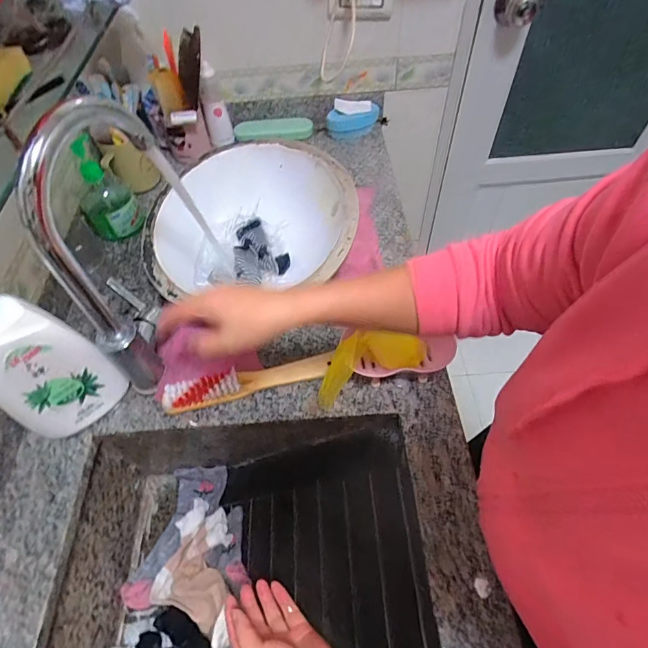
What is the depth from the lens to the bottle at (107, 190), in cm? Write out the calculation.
Edges: (70, 145), (136, 233)
Real span across the view ≈ 18.6 cm
Apparent span = √((136 − 70)² + (233 − 145)²) = 110 px
Focal length ≈ 410 px
Depth = focal length × real span ÷ apparent span = 410 × 18.6 ÷ 110 = 69.3 cm
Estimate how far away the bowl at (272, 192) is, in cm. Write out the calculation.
Edges: (142, 232), (359, 203)
Real span across the view ≈ 38.1 cm
Apparent span = √((359 − 142)² + (232 − 203)²) = 219 px
Depth = focal length × real span ÷ apparent span = 410 × 38.1 ÷ 219 = 71.3 cm
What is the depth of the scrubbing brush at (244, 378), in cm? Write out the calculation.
Edges: (165, 408), (327, 367)
Real span across the view ≈ 22.2 cm
Apparent span = √((327 − 165)² + (408 − 367)²) = 167 px
Depth = focal length × real span ÷ apparent span = 410 × 22.2 ÷ 167 = 54.5 cm
